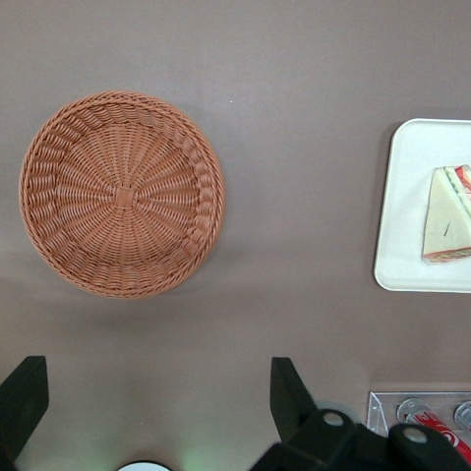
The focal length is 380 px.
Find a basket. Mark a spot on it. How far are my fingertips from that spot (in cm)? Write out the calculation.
Where the fingertips would meet: pixel (162, 363), depth ≈ 16.3 cm
Basket: pixel (123, 196), depth ≈ 58.4 cm
Ahead = object depth − fingertip depth = 58.4 − 16.3 = 42.1 cm
Right of the fingertips ≈ -9.0 cm
Down from the fingertips ≈ -12.1 cm
Distance = √(ahead² + right² + down²) = √(42.1² + (-9.0)² + (-12.1)²) = 44.7 cm
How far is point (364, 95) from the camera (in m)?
0.56
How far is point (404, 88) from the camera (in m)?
0.56
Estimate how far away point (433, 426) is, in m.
0.63
